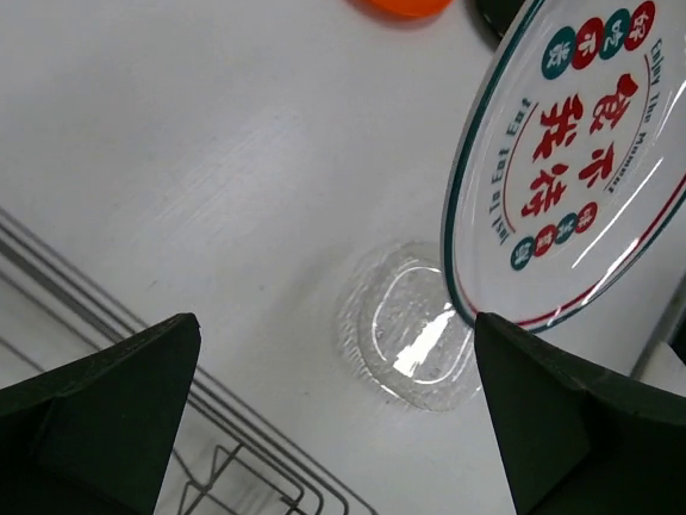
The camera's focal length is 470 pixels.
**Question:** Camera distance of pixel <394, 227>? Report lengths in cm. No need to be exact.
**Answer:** Roughly 43 cm

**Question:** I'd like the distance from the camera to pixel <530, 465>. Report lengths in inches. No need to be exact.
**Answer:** Roughly 4 in

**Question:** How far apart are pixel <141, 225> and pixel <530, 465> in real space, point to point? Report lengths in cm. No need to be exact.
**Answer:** Roughly 32 cm

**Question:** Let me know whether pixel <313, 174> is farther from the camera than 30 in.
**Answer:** No

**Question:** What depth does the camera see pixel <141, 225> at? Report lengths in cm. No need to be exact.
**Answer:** Roughly 35 cm

